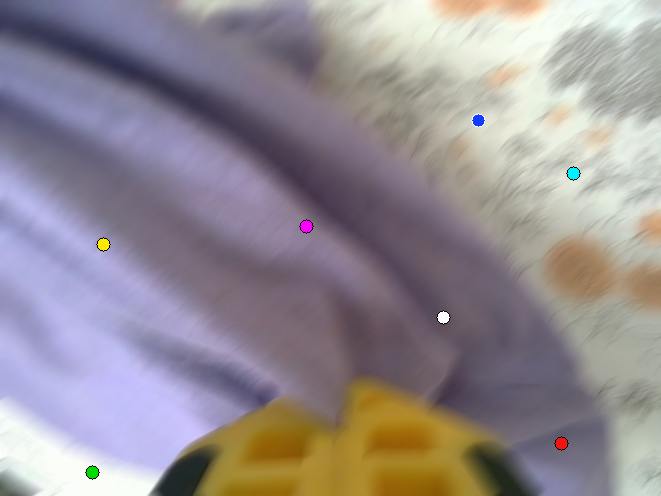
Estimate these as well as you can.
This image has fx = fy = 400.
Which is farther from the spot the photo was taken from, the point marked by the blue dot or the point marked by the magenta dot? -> point marked by the blue dot
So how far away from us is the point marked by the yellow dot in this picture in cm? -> 6.6
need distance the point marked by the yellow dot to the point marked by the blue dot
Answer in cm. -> 26.5
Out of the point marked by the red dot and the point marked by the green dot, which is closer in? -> point marked by the red dot
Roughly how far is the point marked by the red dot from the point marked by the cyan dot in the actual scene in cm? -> 16.5
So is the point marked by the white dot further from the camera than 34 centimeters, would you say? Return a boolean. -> false
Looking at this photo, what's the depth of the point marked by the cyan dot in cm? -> 25.8
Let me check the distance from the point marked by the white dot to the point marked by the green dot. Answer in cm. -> 23.6
